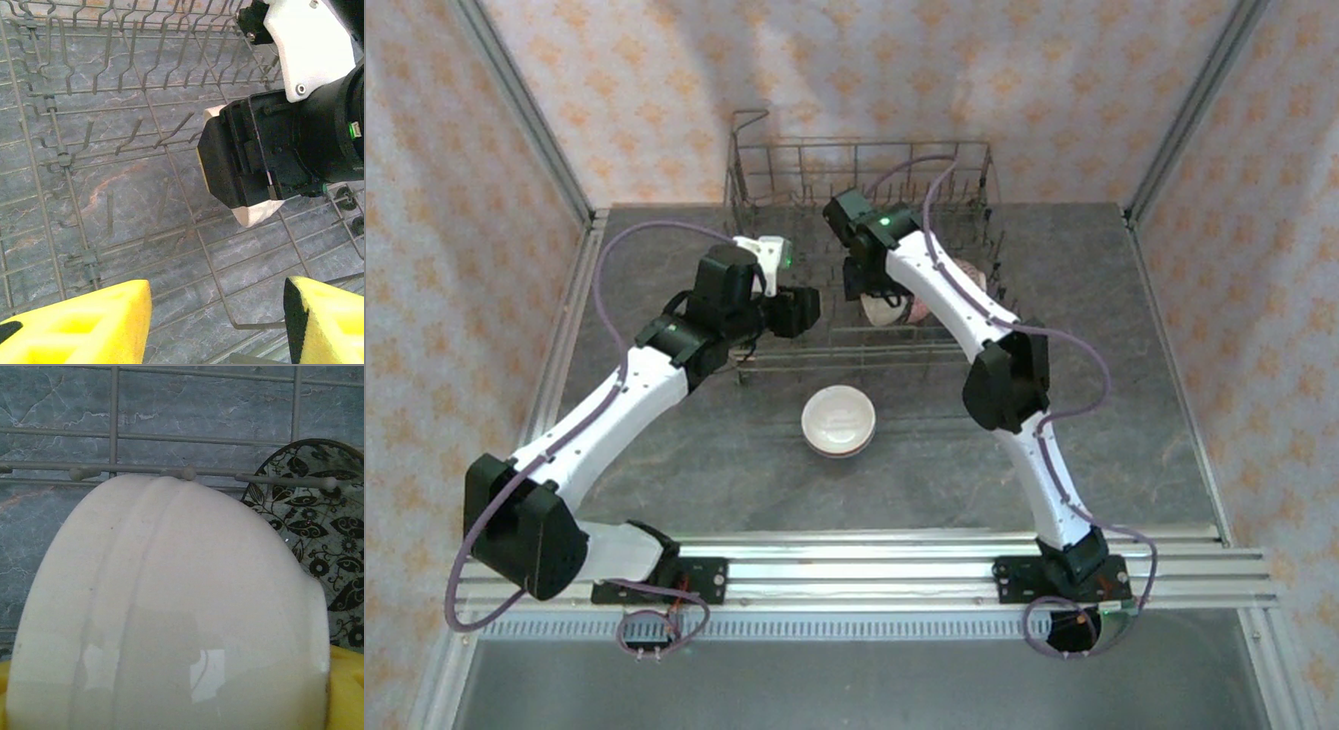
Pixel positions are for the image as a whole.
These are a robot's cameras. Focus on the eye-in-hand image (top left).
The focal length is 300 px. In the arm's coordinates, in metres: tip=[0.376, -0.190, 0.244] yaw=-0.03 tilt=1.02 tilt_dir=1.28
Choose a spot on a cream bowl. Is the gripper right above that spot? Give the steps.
Cream bowl: at (260, 214)
Where the gripper would land: (125, 332)
Offset right in the picture ≈ 0.065 m
Offset up in the picture ≈ 0.070 m
Picture right, in the arm's axes = (cos(yaw), sin(yaw)) = (cos(-0.03), sin(-0.03)) = (1.000, -0.030)
Picture up, in the arm's axes = (-sin(yaw), cos(yaw)) = (0.030, 1.000)
Move = offset right · picture right + offset up · picture up = 0.065 · (1.000, -0.030) + 0.070 · (0.030, 1.000) = (0.067, 0.068) m
Target = tip + move = (0.376, -0.190) + (0.067, 0.068) = (0.443, -0.122) m
Distance to move = √(0.067² + 0.068²) = 0.095 m
Lined up (within 0.02 m)? 0.095 ≥ 0.02, so no
